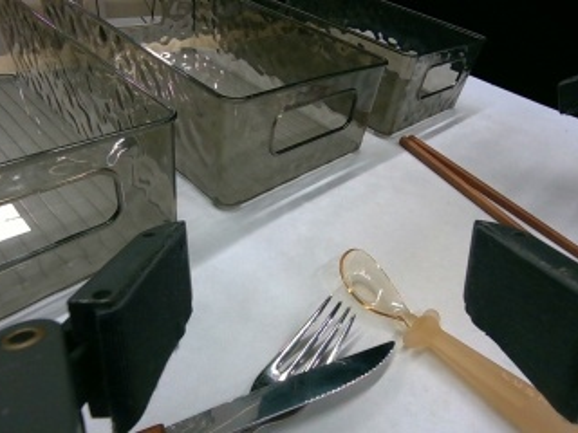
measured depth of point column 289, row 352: 183 millimeters
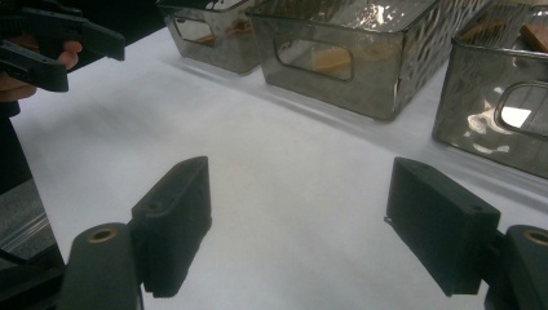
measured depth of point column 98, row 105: 360 millimeters
